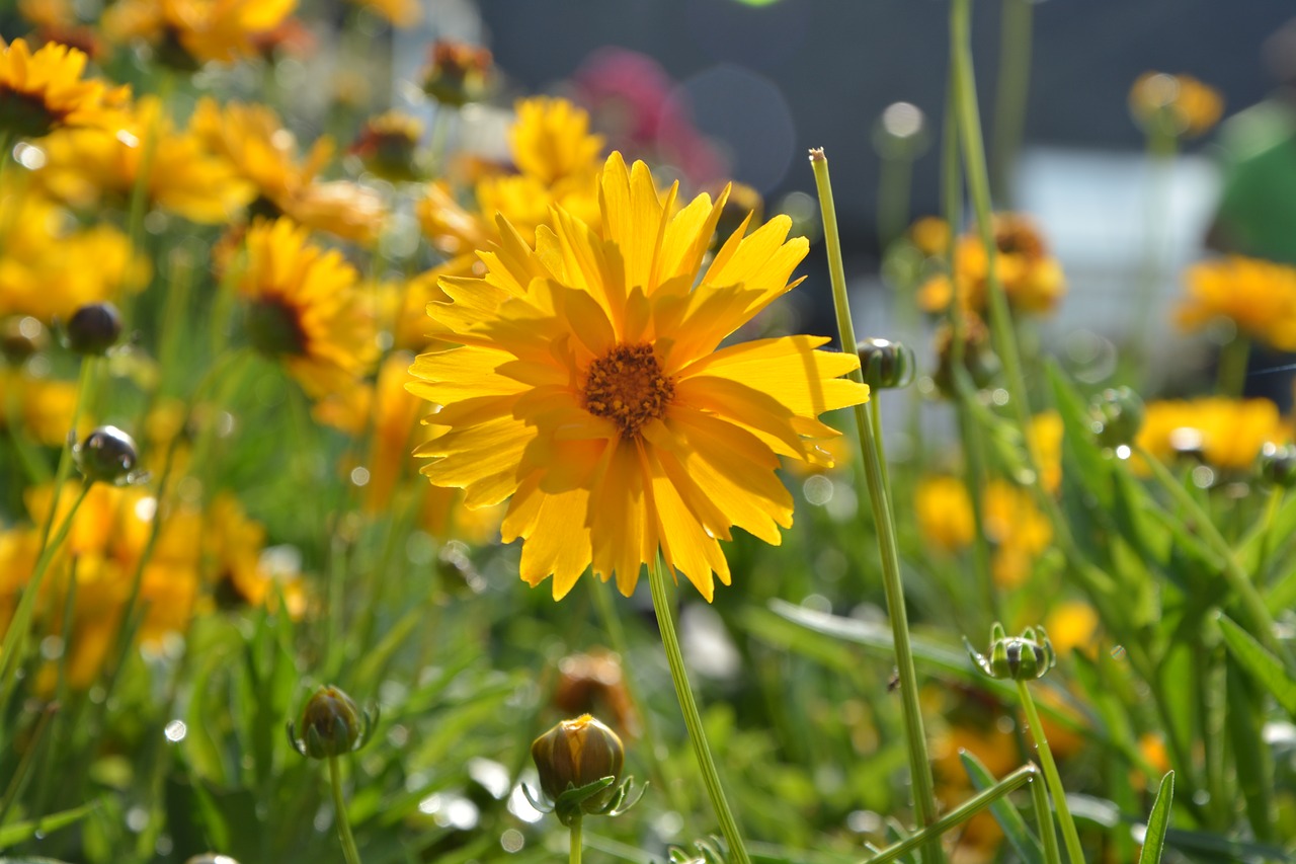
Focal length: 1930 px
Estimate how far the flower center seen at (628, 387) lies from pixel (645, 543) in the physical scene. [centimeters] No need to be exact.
2 cm
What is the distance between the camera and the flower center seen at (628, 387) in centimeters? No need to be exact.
23 cm
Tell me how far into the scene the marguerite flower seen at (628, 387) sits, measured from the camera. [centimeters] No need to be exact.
23 cm
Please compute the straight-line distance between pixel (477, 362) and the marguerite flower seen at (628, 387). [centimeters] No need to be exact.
2 cm
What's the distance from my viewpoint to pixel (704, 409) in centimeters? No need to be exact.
23 cm
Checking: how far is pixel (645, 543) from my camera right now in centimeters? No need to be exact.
23 cm
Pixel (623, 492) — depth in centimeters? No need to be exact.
23 cm
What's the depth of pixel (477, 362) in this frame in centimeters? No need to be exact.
23 cm
